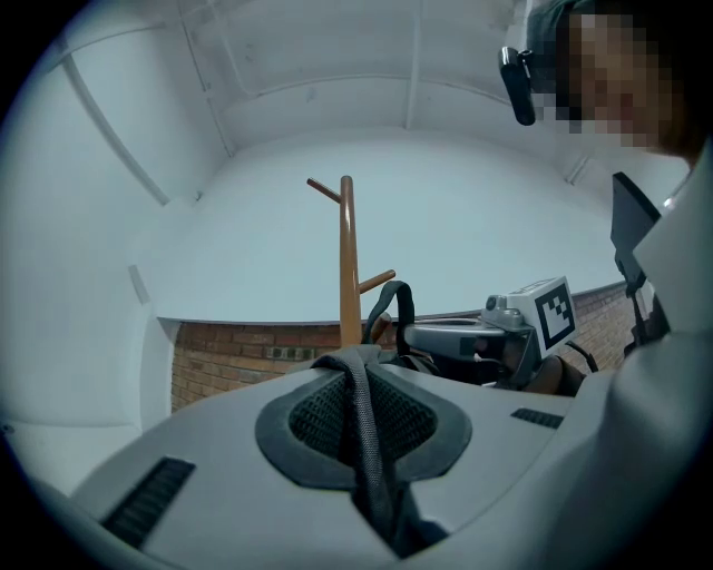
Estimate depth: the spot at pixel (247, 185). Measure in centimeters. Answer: ~92.8 cm
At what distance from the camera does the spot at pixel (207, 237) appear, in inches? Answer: ~30.0 in
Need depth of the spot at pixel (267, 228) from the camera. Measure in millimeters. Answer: ~748 mm
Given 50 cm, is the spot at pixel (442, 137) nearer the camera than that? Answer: no
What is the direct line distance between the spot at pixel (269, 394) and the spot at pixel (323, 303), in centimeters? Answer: ~53.4 cm
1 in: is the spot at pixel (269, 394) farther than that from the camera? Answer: yes
